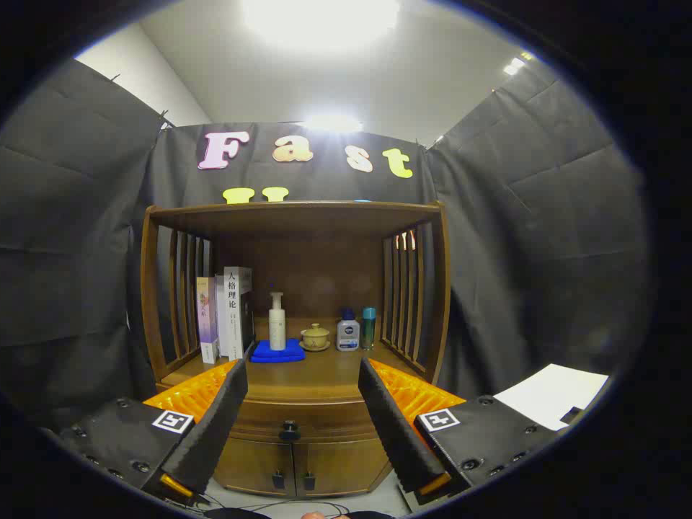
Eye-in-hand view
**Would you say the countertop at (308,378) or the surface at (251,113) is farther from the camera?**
the surface at (251,113)

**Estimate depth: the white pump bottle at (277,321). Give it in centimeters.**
roughly 57.2 centimeters

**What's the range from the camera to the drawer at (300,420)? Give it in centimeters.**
roughly 32.7 centimeters

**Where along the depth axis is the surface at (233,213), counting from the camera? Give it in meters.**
roughly 0.372 meters

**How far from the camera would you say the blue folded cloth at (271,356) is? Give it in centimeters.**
roughly 50.6 centimeters

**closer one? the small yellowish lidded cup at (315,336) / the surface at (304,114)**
the small yellowish lidded cup at (315,336)

